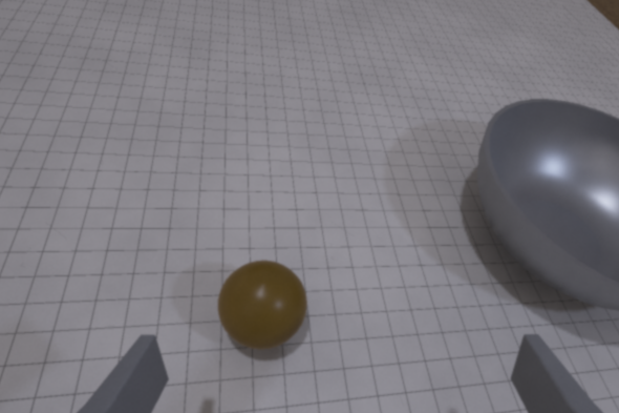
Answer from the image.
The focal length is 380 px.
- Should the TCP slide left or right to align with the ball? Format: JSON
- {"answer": "left"}
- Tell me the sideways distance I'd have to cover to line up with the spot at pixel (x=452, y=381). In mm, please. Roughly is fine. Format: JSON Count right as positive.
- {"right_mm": 57}
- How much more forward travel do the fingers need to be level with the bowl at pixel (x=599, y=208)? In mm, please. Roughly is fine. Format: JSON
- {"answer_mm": 177}
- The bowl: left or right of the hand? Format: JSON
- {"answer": "right"}
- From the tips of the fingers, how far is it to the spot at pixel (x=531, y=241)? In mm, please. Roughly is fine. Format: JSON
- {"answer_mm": 130}
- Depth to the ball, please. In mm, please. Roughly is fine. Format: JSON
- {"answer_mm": 153}
